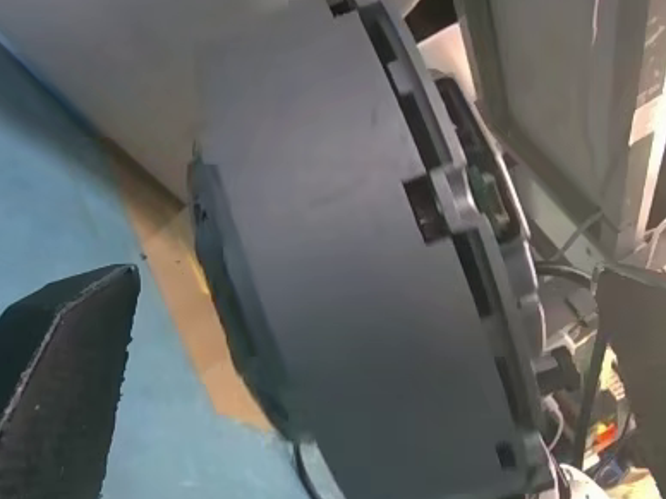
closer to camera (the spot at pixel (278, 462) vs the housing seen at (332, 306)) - the housing seen at (332, 306)
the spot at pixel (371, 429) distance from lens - 3.9 inches
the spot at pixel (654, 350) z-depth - 3.7 inches
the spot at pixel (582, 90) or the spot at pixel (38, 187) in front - the spot at pixel (38, 187)
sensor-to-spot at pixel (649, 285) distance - 3.7 inches
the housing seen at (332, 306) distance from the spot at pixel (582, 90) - 26.6 inches
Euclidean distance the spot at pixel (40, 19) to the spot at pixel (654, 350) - 25.8 inches
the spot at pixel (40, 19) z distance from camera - 24.2 inches
